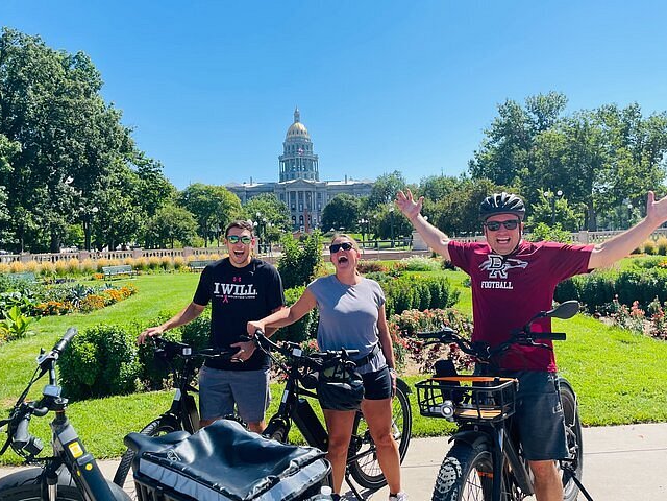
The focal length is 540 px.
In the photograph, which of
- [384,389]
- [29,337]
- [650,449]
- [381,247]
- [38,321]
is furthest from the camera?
[381,247]

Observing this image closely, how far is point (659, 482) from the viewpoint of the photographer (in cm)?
400

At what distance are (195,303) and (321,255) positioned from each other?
32.7 feet

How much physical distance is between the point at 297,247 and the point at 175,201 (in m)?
64.9

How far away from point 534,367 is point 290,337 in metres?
6.14

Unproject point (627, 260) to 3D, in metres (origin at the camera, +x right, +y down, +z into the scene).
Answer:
(13.51, 0.46, 24.82)

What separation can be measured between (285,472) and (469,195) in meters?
49.2

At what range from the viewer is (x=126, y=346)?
6.71m

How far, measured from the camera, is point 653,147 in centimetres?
5825

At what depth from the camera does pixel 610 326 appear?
35.0ft

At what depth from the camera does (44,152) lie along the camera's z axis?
37119 millimetres

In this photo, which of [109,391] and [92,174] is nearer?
[109,391]

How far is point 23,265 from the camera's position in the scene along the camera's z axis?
29000 millimetres

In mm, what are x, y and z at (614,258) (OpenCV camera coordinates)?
(1550, 43, 2983)

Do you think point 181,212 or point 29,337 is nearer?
point 29,337

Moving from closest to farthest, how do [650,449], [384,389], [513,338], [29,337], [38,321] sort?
[513,338] → [384,389] → [650,449] → [29,337] → [38,321]

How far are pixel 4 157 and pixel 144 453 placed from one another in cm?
3624

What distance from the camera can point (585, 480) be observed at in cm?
409

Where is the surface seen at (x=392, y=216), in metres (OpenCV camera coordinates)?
(6.98, -4.01, 64.08)

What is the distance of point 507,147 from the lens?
68.4m

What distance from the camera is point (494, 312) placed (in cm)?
317

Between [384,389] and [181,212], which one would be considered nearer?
[384,389]

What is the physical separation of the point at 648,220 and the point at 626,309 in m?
9.41
